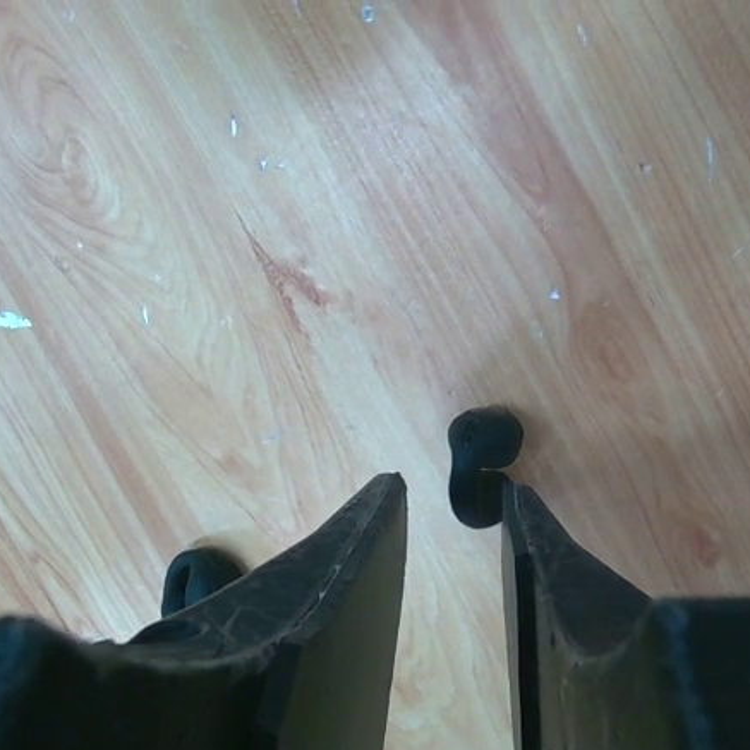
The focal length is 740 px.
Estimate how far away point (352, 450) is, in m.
0.181
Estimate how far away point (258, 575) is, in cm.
9.5
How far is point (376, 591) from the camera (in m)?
0.116
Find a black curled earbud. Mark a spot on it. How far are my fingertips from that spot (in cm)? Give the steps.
Where the fingertips would meet: at (450, 497), depth ≈ 14.9 cm
Black curled earbud: at (484, 433), depth ≈ 16.3 cm
Ahead = object depth - fingertip depth = 16.3 - 14.9 = 1.4 cm
Right of the fingertips ≈ 0.7 cm
Down from the fingertips ≈ -1.2 cm
Distance = √(ahead² + right² + down²) = √(1.4² + 0.7² + (-1.2)²) = 2.0 cm
